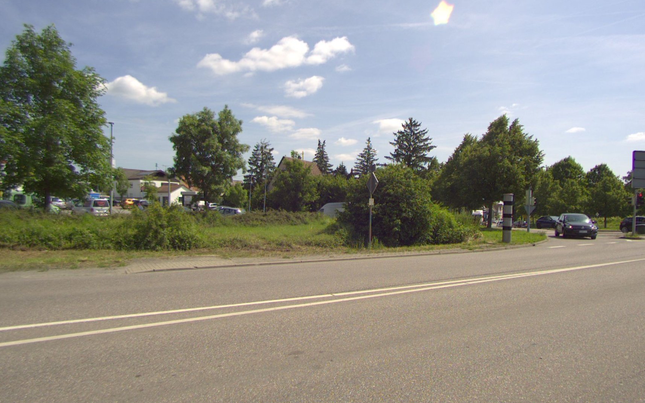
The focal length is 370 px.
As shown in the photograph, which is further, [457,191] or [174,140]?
[457,191]

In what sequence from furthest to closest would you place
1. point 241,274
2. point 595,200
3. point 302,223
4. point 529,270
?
point 595,200, point 302,223, point 529,270, point 241,274

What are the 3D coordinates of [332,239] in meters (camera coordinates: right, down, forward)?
(0.48, 1.88, 19.18)

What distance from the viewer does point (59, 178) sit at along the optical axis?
18125 millimetres

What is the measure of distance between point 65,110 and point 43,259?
40.5 ft

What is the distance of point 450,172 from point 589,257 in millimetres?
25078

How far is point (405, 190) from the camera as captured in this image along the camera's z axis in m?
19.9

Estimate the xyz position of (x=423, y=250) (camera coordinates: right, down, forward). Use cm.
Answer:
(370, 172, 1371)

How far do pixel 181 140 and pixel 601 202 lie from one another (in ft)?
230

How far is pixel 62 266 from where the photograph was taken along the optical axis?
8.57 m

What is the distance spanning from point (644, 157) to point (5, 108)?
41273 mm

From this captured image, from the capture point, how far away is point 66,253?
11476mm

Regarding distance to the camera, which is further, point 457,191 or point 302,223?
point 457,191

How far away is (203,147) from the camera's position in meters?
26.9

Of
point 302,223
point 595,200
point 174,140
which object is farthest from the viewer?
point 595,200

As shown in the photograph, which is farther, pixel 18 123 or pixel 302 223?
pixel 302 223

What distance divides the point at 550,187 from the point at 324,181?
50.4 meters

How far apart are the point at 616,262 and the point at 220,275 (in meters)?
12.1

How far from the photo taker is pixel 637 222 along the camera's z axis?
30366mm

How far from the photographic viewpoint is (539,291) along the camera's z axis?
731 centimetres

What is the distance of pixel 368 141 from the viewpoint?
72.5m

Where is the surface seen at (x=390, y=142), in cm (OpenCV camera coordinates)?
(1229, -1033, 6867)

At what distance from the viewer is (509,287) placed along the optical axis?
7.57 m
